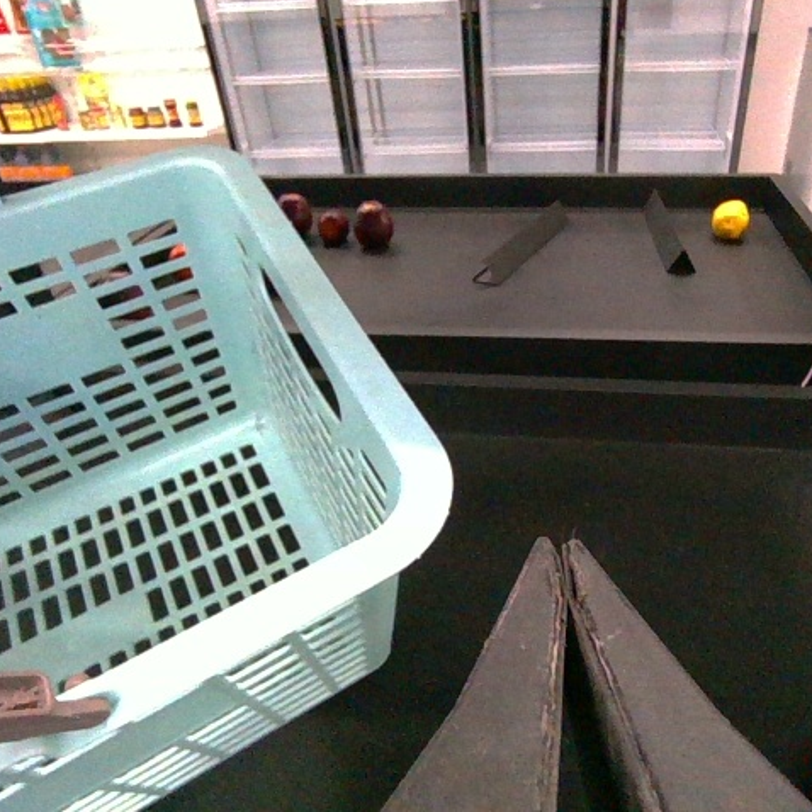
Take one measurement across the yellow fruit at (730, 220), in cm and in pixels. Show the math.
Real size ≈ 8.2 cm
Edges: (730, 199), (730, 243)
Size in pixels = 243 - 199 = 44 px
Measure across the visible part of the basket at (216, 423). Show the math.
Real size ≈ 32.7 cm
Edges: (206, 146), (206, 770)
Size in pixels = 770 - 146 = 624 px
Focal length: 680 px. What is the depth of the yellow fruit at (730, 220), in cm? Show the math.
Depth = focal length * real size / size in pixels = 680 * 8.2 / 44 = 126.7 cm
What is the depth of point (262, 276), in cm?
34.4
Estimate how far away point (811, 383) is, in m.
0.828
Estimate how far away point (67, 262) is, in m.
0.357
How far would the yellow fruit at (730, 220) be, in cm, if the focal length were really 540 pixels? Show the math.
Depth = focal length * real size / size in pixels = 540 * 8.2 / 44 = 100.6 cm
